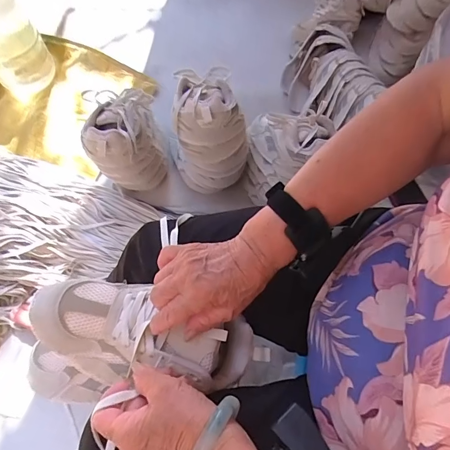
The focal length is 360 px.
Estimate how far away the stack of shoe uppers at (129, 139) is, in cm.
78.7
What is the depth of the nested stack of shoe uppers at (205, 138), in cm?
76.5
